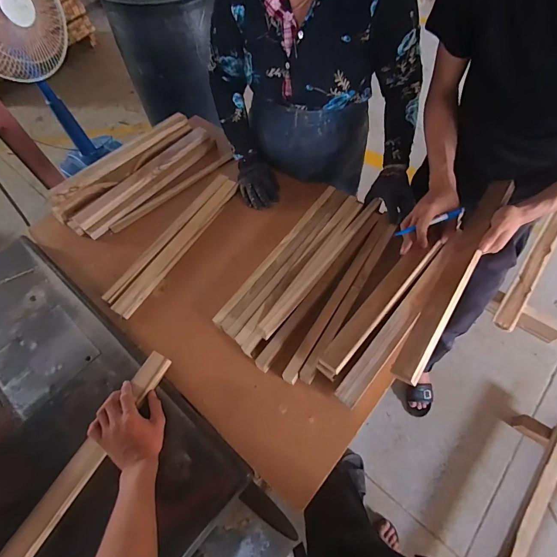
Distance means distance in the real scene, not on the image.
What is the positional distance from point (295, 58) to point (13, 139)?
3.948 ft

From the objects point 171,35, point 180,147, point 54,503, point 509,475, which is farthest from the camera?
point 171,35

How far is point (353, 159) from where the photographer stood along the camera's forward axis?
1006mm

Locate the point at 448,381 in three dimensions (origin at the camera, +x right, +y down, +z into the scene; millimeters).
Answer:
(712, 433, 1393)

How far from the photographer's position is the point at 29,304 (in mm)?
781

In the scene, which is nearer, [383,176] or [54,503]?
[54,503]

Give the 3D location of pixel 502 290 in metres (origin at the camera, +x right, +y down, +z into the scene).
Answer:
(1.008, 0.055, 1.496)

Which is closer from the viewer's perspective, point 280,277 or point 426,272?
point 426,272

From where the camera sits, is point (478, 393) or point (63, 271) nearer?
point (63, 271)

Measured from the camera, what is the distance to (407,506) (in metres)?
1.20

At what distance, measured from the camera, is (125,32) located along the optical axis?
4.787 ft

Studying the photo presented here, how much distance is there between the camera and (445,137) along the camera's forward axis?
72.0 centimetres

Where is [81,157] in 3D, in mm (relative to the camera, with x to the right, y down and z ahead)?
(-1007, -616, 1725)

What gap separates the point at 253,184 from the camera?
92.2 centimetres

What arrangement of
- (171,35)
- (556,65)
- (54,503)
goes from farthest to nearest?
1. (171,35)
2. (54,503)
3. (556,65)

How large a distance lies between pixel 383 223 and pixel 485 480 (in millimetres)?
1125

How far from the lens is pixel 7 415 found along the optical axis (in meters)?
0.66

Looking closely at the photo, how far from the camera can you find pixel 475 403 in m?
1.36

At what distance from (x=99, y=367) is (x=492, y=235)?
820 mm

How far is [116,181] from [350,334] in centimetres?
77.3

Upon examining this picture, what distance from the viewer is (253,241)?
88.7 cm

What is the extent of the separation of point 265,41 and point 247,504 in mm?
1002

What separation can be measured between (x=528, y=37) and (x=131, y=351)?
2.928 ft
